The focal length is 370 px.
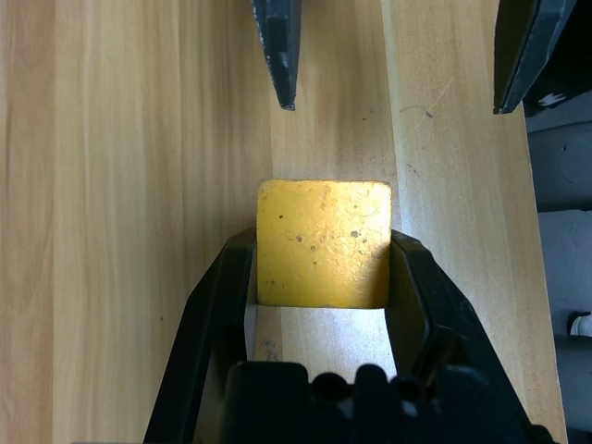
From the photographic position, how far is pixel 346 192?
11.0cm

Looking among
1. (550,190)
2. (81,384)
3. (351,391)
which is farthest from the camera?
(550,190)

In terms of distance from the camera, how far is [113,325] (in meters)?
0.218

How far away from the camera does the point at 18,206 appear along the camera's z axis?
22.3cm

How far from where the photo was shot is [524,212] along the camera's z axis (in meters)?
0.232

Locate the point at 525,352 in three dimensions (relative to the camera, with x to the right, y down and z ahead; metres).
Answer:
(0.140, 0.079, 0.221)

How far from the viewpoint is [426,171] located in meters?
0.233

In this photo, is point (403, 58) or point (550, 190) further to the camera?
point (550, 190)

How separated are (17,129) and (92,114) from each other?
0.157 ft

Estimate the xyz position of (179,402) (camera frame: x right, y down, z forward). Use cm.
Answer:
(-2.0, 3.0, 6.1)

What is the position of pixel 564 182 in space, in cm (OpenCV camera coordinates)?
(27.8, -4.3, 37.4)

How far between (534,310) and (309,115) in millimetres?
186

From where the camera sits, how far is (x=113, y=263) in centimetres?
22.2

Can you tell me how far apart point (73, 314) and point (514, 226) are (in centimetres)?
27.8

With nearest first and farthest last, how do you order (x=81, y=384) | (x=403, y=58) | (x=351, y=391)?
(x=351, y=391)
(x=81, y=384)
(x=403, y=58)

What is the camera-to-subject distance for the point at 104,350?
216mm

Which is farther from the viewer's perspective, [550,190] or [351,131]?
[550,190]

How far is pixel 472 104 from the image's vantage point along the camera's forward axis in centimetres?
23.8

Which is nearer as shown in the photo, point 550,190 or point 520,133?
point 520,133

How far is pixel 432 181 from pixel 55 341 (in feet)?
0.821

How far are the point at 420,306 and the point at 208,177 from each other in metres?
0.175

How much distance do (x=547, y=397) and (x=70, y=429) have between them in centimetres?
28.3

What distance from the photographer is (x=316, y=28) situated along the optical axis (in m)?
0.241
